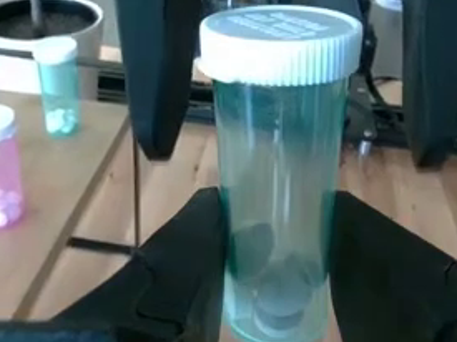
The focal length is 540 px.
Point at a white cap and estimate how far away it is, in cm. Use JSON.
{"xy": [273, 45], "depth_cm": 8.3}
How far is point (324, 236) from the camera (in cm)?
10.1
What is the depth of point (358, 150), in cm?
63.0
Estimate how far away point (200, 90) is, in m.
0.693
